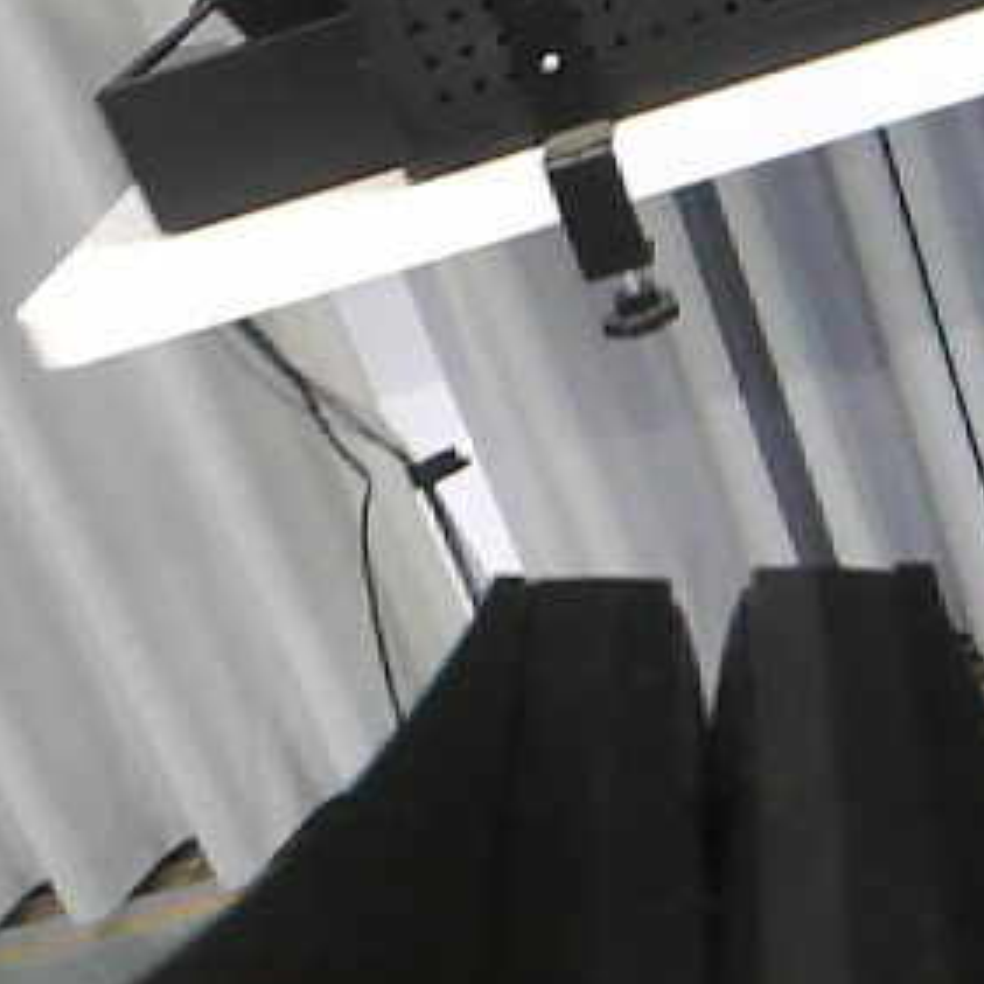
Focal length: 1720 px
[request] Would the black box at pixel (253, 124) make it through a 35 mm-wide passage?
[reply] no
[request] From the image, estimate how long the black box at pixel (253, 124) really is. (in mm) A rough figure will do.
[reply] 111 mm
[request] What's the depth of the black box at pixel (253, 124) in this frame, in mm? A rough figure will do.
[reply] 765 mm
